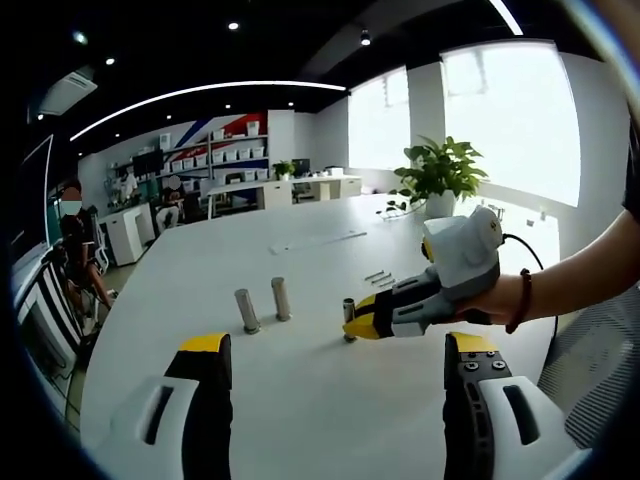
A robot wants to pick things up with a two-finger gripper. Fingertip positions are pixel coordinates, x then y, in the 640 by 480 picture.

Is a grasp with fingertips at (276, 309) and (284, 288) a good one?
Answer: Yes

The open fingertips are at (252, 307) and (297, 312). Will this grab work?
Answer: No

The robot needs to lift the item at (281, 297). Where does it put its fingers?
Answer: [[267, 300], [294, 296]]

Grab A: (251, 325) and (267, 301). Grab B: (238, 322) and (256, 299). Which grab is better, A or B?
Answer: B

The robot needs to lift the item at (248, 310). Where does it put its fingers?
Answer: [[230, 309], [264, 311]]

